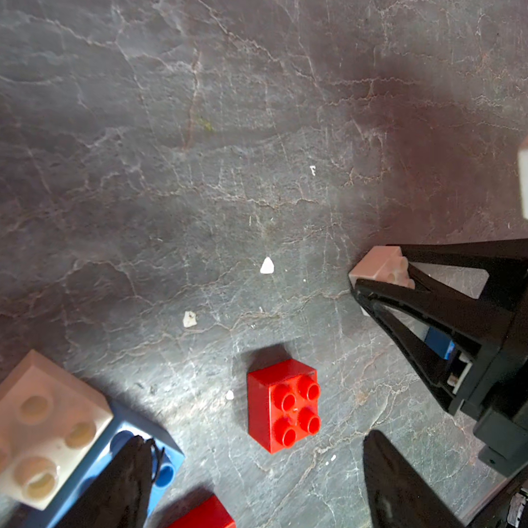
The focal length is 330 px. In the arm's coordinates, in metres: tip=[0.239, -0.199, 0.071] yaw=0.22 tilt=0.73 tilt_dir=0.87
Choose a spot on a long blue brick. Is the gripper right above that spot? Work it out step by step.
Long blue brick: pixel (170, 462)
Where the gripper would land: (176, 380)
Error right in the image ~ -0.010 m
Error up in the image ~ -0.021 m
Image right, in the arm's axes = (cos(yaw), sin(yaw)) = (cos(0.22), sin(0.22)) = (0.976, 0.218)
Image up, in the arm's axes = (-sin(yaw), cos(yaw)) = (-0.218, 0.976)
Move = error right * image right + error up * image up = -0.010 * (0.976, 0.218) + (-0.021) * (-0.218, 0.976) = (-0.005, -0.023) m
New position = tip + move = (0.239, -0.199) + (-0.005, -0.023) = (0.234, -0.222) m
Length of the move = sqrt((-0.005)**2 + (-0.023)**2) = 0.024 m
Lined up (within 0.02 m)? 0.024 >= 0.02, so no
